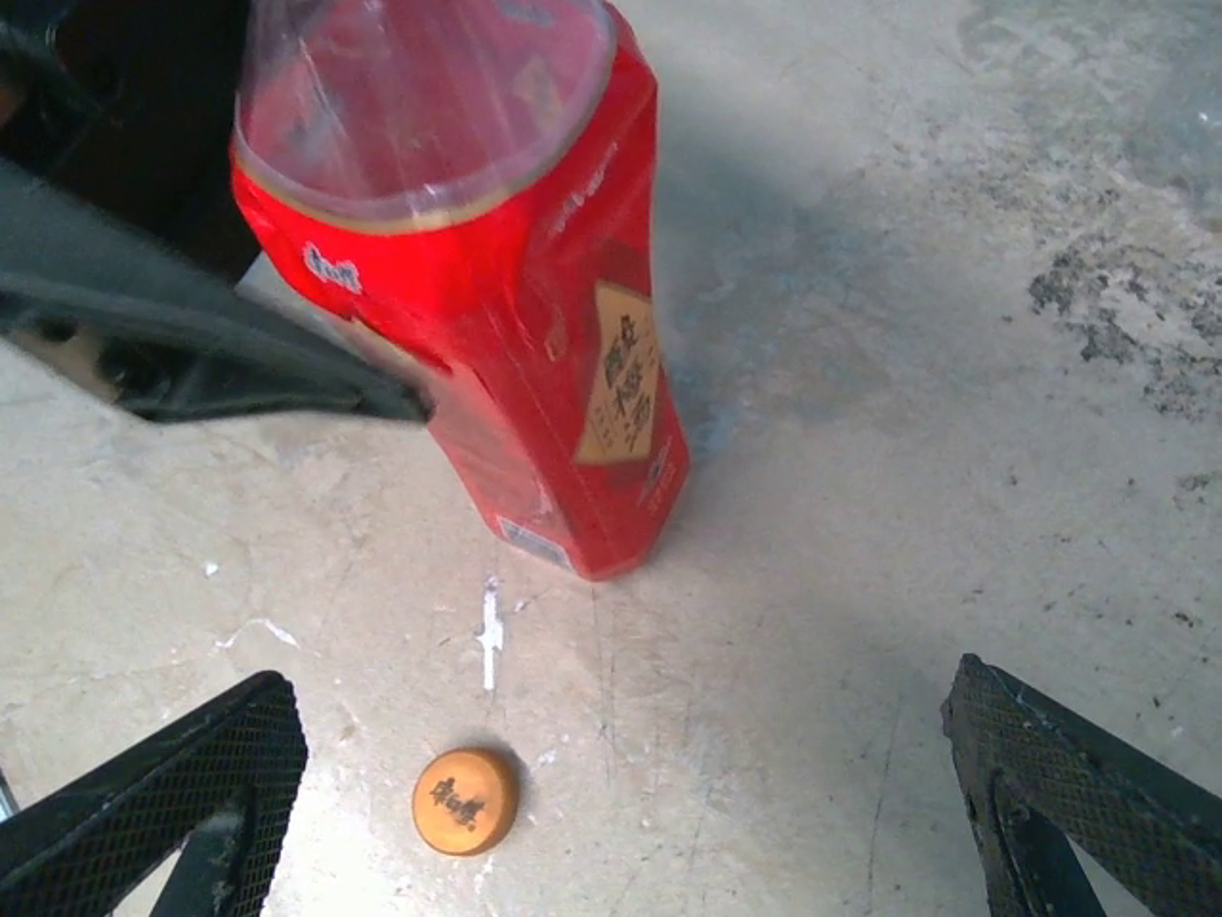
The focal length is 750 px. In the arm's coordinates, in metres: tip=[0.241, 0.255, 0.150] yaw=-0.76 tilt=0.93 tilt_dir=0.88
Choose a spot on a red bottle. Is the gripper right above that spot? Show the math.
Red bottle: at (443, 161)
Spot straight below the gripper: (677, 767)
Offset right in the image ~ -0.020 m
Offset up in the image ~ 0.066 m
Image right, in the arm's axes = (cos(yaw), sin(yaw)) = (cos(-0.76), sin(-0.76)) = (0.725, -0.689)
Image up, in the arm's axes = (-sin(yaw), cos(yaw)) = (0.689, 0.725)
Move = offset right * image right + offset up * image up = -0.020 * (0.725, -0.689) + 0.066 * (0.689, 0.725) = (0.031, 0.062) m
New position = tip + move = (0.241, 0.255) + (0.031, 0.062) = (0.272, 0.317) m
Distance to move = sqrt(0.031**2 + 0.062**2) = 0.069 m
Lined up (within 0.02 m)? 0.069 >= 0.02, so no
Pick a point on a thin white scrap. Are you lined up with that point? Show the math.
Thin white scrap: at (493, 631)
Spot straight below the gripper: (677, 767)
Offset right in the image ~ -0.060 m
Offset up in the image ~ 0.043 m
Image right, in the arm's axes = (cos(yaw), sin(yaw)) = (cos(-0.76), sin(-0.76)) = (0.725, -0.689)
Image up, in the arm's axes = (-sin(yaw), cos(yaw)) = (0.689, 0.725)
Move = offset right * image right + offset up * image up = -0.060 * (0.725, -0.689) + 0.043 * (0.689, 0.725) = (-0.014, 0.073) m
New position = tip + move = (0.241, 0.255) + (-0.014, 0.073) = (0.227, 0.328) m
Distance to move = sqrt((-0.014)**2 + 0.073**2) = 0.074 m
Lined up (within 0.02 m)? 0.074 >= 0.02, so no
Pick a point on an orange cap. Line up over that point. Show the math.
Orange cap: at (464, 801)
Spot straight below the gripper: (677, 767)
Offset right in the image ~ -0.062 m
Offset up in the image ~ -0.010 m
Image right, in the arm's axes = (cos(yaw), sin(yaw)) = (cos(-0.76), sin(-0.76)) = (0.725, -0.689)
Image up, in the arm's axes = (-sin(yaw), cos(yaw)) = (0.689, 0.725)
Move = offset right * image right + offset up * image up = -0.062 * (0.725, -0.689) + (-0.010) * (0.689, 0.725) = (-0.052, 0.035) m
New position = tip + move = (0.241, 0.255) + (-0.052, 0.035) = (0.189, 0.290) m
Distance to move = sqrt((-0.052)**2 + 0.035**2) = 0.063 m
Lined up to begin with (within 0.02 m)? 0.063 >= 0.02, so no
